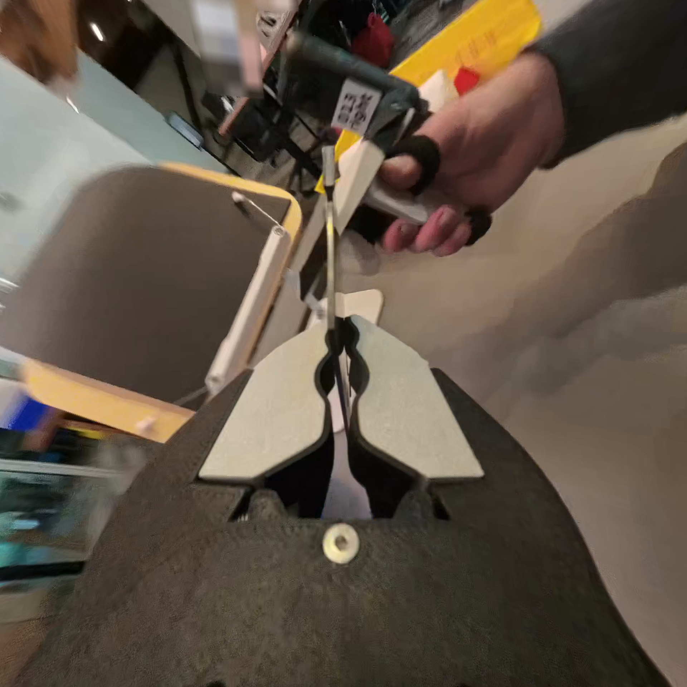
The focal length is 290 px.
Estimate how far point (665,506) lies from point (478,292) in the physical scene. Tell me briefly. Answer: About 0.226 metres, straight-line.
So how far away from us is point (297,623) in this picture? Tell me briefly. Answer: Point (297,623) sits about 0.041 metres away.
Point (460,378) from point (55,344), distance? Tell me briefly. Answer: I get 0.451 metres.
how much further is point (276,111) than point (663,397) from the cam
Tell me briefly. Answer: Depth difference is 2.324 metres.
